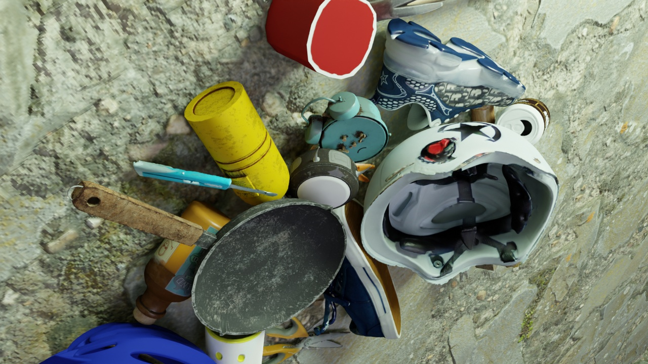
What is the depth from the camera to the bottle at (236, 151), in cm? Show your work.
Opposite edges: (206, 88), (273, 200)
Real span across the line of sight ≈ 15.2 cm
Apparent span = √((273 − 206)² + (200 − 88)²) = 131 px
Focal length ≈ 460 px
Distance from the camera = focal length × real span / apparent span = 460 × 15.2 / 131 = 53.4 cm
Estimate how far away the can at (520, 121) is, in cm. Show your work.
Opposite edges: (502, 110), (543, 133)
Real span across the line of sight ≈ 7.7 cm
Apparent span = √((543 − 502)² + (133 − 110)²) = 47 px
Distance from the camera = focal length × real span / apparent span = 460 × 7.7 / 47 = 75.4 cm
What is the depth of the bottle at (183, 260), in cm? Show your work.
Opposite edges: (205, 204), (144, 324)
Real span across the line of sight ≈ 16.2 cm
Apparent span = √((205 − 144)² + (324 − 204)²) = 135 px
Distance from the camera = focal length × real span / apparent span = 460 × 16.2 / 135 = 55.2 cm
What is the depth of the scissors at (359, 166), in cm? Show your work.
Opposite edges: (310, 148), (373, 168)
Real span across the line of sight ≈ 9.5 cm
Apparent span = √((373 − 310)² + (168 − 148)²) = 66 px
Distance from the camera = focal length × real span / apparent span = 460 × 9.5 / 66 = 66.2 cm
